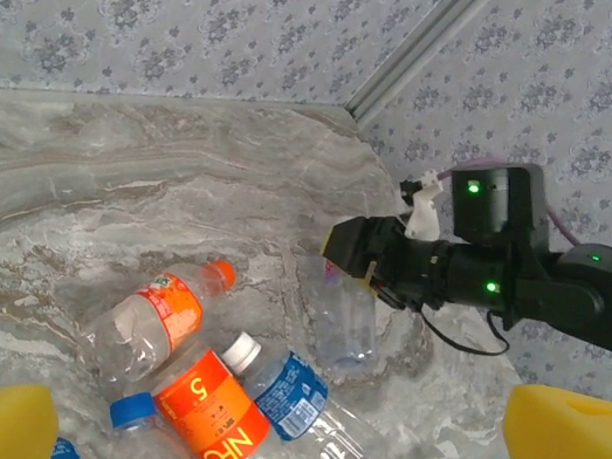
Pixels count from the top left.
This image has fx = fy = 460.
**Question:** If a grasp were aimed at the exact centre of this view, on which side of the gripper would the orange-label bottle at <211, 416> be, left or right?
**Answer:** left

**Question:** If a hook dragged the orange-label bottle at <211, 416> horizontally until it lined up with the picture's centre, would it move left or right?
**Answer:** right

